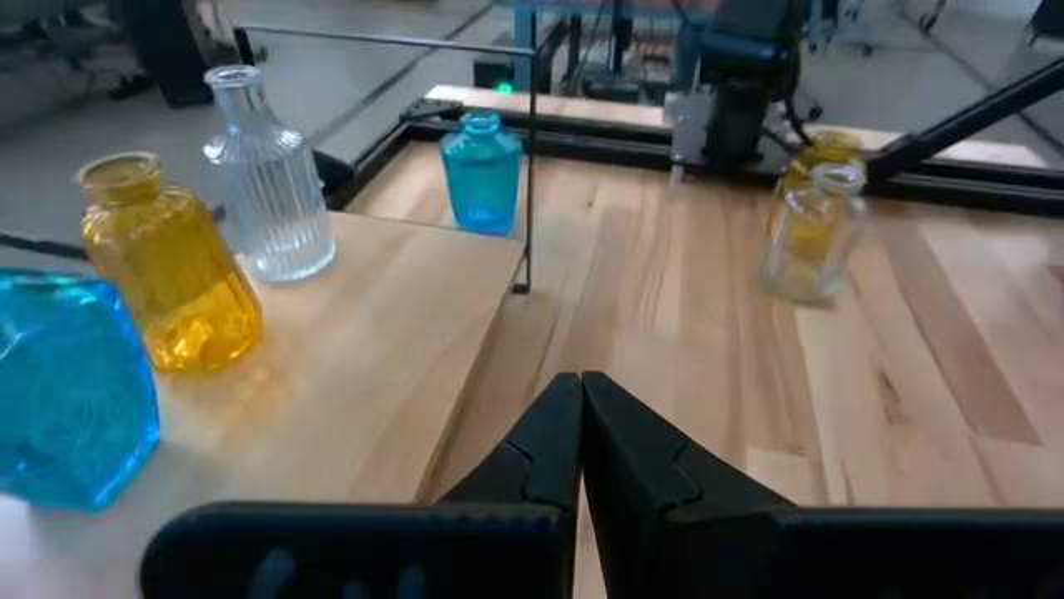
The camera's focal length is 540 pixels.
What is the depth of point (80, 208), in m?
2.101
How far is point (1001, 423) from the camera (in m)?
0.335
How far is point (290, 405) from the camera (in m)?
0.282
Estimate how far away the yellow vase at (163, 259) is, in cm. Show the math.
Actual size ≈ 11.6 cm
Edge pixels: (107, 156), (220, 365)
Apparent size = √((220 - 107)² + (365 - 156)²) = 238 px
Distance from the camera = focal length × actual size / apparent size = 540 × 11.6 / 238 = 26.3 cm
